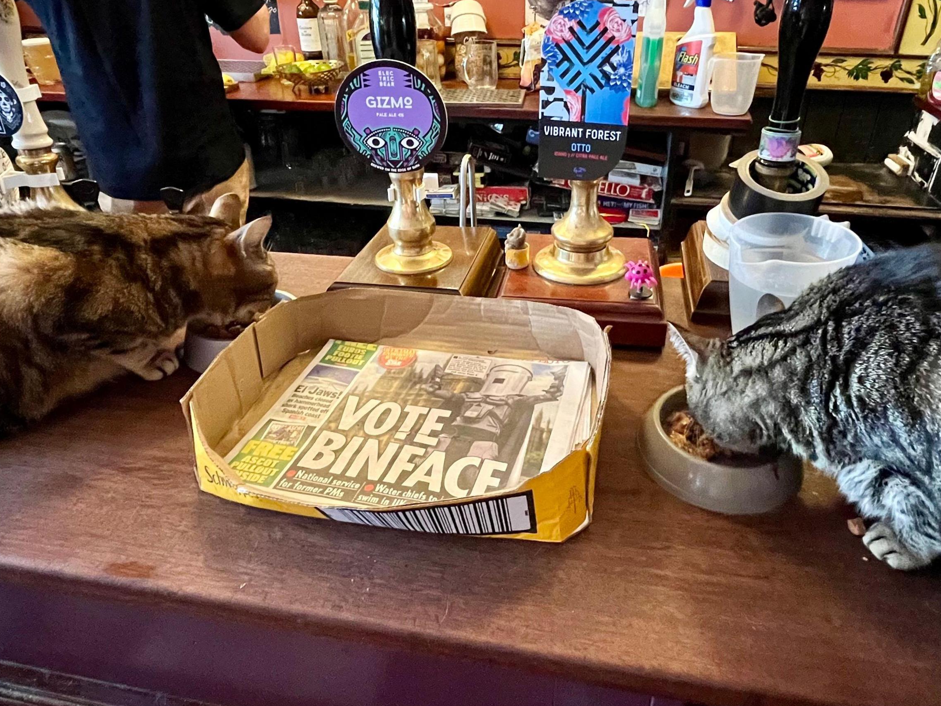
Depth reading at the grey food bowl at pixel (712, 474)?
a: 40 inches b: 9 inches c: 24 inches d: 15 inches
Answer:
c
